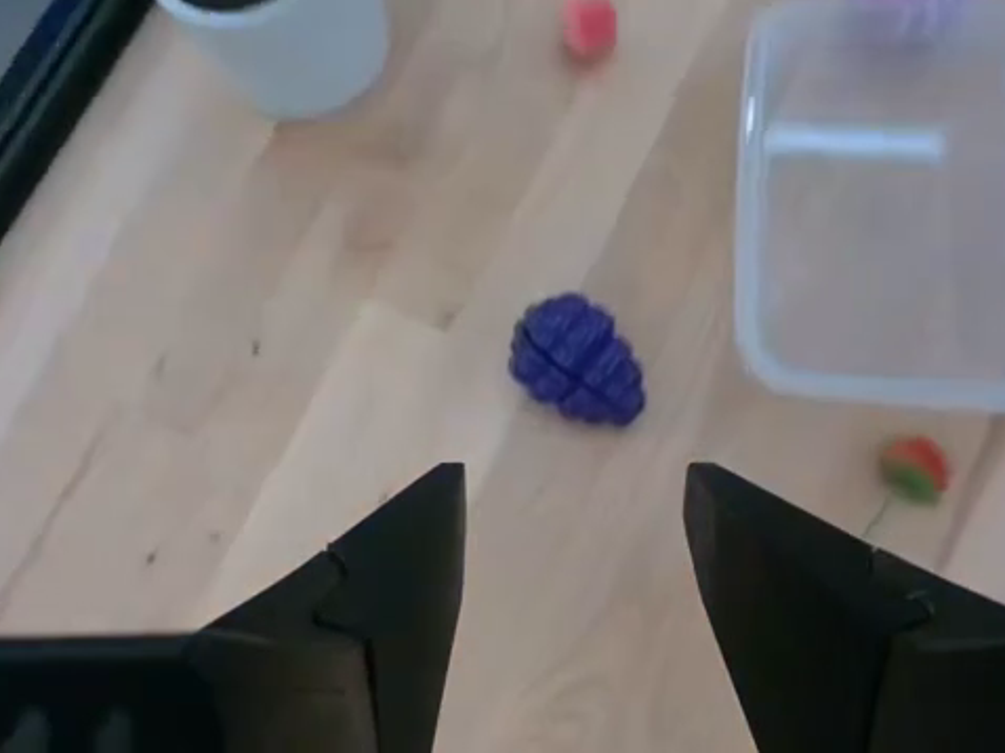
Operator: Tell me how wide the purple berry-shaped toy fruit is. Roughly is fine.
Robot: 4 cm
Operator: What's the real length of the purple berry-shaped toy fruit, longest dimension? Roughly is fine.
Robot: 6 cm
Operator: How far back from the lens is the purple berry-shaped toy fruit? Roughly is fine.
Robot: 27 cm
